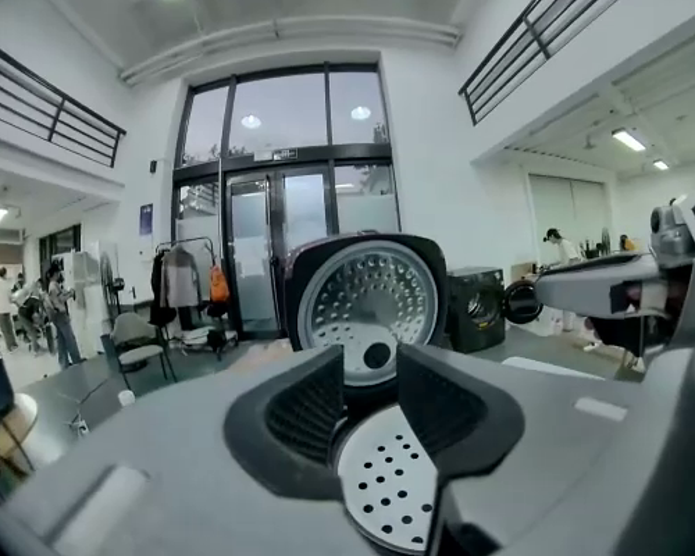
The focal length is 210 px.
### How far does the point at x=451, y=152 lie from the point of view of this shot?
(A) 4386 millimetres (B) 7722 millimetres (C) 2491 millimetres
(C) 2491 millimetres

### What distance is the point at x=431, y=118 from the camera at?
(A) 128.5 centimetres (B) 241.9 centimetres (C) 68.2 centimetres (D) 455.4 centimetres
(B) 241.9 centimetres

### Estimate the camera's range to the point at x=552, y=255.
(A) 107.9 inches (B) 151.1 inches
(A) 107.9 inches

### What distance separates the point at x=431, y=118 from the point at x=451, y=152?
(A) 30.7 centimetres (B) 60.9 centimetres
(B) 60.9 centimetres

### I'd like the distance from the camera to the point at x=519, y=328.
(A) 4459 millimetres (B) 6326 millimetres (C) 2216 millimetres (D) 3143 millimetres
(C) 2216 millimetres

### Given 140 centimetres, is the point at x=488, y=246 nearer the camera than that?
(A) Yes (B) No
(B) No

